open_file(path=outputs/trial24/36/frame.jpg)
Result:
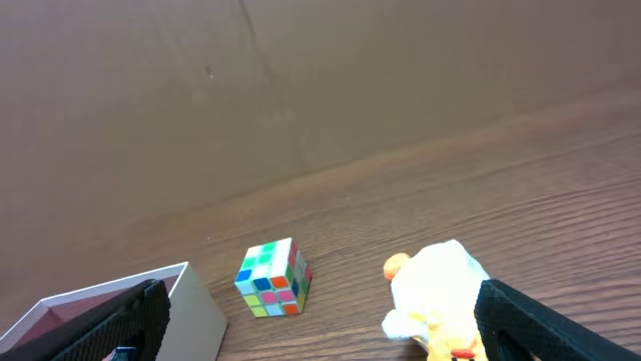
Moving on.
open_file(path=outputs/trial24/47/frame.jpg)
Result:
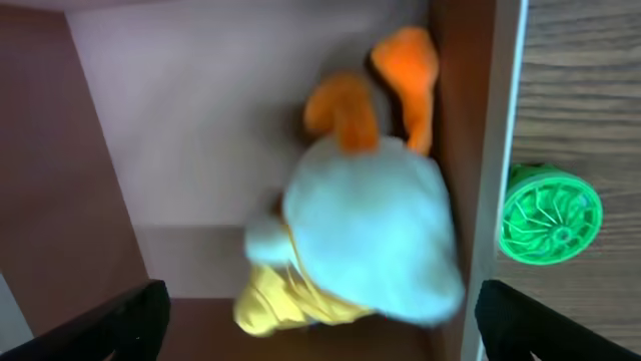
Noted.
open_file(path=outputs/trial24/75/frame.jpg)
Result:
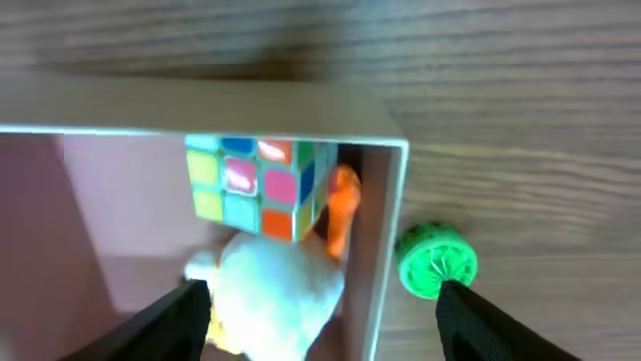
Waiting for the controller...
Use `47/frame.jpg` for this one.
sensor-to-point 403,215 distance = 12.6 centimeters
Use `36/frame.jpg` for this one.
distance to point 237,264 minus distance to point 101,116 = -15.9 centimeters
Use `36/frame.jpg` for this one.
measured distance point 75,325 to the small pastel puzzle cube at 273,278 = 26.5 centimeters
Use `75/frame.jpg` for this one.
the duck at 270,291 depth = 18.0 centimeters
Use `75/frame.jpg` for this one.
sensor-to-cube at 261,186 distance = 14.7 centimeters
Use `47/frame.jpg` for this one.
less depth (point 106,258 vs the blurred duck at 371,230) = the blurred duck at 371,230
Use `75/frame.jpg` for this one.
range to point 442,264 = 22.0 centimeters
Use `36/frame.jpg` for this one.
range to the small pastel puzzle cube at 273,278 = 32.2 centimeters
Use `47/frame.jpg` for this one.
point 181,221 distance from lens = 21.2 centimeters
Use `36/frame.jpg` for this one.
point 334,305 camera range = 33.5 centimeters
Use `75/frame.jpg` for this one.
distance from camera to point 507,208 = 22.7 centimeters
